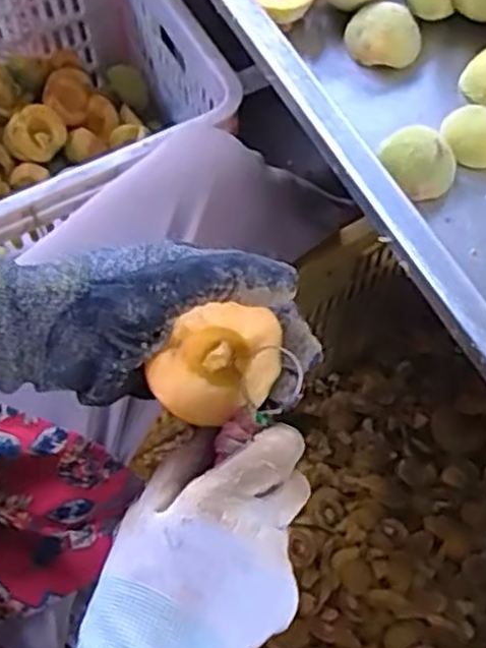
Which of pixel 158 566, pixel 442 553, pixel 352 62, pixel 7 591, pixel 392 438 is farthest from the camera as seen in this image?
pixel 392 438

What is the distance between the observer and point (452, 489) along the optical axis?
29.61 inches

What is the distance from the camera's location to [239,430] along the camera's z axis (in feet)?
1.177

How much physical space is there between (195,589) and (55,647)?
0.476ft

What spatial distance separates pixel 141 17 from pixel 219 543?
2.249 feet

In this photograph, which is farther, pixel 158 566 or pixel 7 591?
pixel 7 591

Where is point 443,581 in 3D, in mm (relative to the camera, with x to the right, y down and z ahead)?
(184, 237, 690)

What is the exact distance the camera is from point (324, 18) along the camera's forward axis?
0.603 m

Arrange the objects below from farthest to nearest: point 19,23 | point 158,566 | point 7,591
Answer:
1. point 19,23
2. point 7,591
3. point 158,566

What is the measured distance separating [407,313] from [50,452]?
1.698 feet

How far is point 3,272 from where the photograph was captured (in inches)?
13.14

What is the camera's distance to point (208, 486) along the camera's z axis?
1.082ft

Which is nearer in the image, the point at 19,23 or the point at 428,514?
the point at 428,514

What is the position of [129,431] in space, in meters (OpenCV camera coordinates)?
(-0.077, 0.074, 0.508)

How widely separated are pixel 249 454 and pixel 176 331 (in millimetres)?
71

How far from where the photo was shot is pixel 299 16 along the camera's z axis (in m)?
0.587

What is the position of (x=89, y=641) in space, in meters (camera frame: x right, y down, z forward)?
(-0.066, 0.136, 0.316)

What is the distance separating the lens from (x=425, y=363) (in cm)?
87.4

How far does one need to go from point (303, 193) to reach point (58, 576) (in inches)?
14.91

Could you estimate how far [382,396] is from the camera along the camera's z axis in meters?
0.840

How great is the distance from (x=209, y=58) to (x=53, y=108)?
0.227m

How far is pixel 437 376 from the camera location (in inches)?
34.12

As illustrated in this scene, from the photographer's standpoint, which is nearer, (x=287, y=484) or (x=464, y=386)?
(x=287, y=484)
